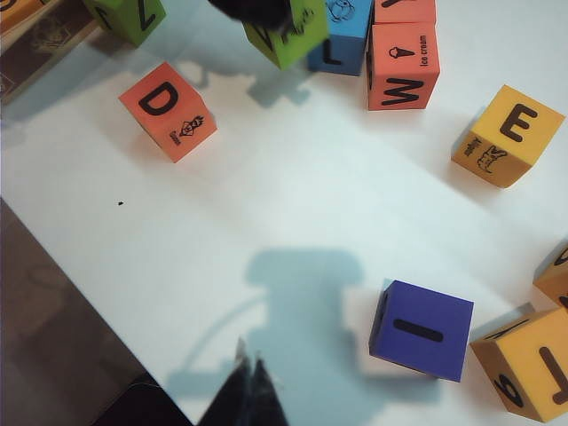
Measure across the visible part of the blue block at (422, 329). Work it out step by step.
True size ≈ 5.0 cm
Opposite edges: (412, 367), (434, 291)
Apparent size = √((434 − 412)² + (367 − 291)²) = 79 px
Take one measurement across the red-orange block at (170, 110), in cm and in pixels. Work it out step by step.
True size ≈ 5.1 cm
Opposite edges: (146, 130), (195, 90)
Apparent size = √((195 − 146)² + (130 − 90)²) = 63 px
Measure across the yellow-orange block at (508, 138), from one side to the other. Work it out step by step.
True size ≈ 4.9 cm
Opposite edges: (479, 118), (538, 158)
Apparent size = √((538 − 479)² + (158 − 118)²) = 71 px
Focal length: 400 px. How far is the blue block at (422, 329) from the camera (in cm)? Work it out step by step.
Depth = focal length × true size ÷ apparent size = 400 × 5.0 ÷ 79 = 25.3 cm
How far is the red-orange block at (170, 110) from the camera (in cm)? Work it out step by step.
Depth = focal length × true size ÷ apparent size = 400 × 5.1 ÷ 63 = 32.4 cm
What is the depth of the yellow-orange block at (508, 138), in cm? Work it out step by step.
Depth = focal length × true size ÷ apparent size = 400 × 4.9 ÷ 71 = 27.6 cm
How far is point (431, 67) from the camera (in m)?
0.319
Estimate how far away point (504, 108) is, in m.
0.303
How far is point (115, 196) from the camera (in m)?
0.361
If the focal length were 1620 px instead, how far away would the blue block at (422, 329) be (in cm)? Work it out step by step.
Depth = focal length × true size ÷ apparent size = 1620 × 5.0 ÷ 79 = 102.5 cm
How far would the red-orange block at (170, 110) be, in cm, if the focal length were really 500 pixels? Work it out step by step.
Depth = focal length × true size ÷ apparent size = 500 × 5.1 ÷ 63 = 40.5 cm
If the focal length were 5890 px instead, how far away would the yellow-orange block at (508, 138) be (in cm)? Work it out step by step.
Depth = focal length × true size ÷ apparent size = 5890 × 4.9 ÷ 71 = 406.5 cm
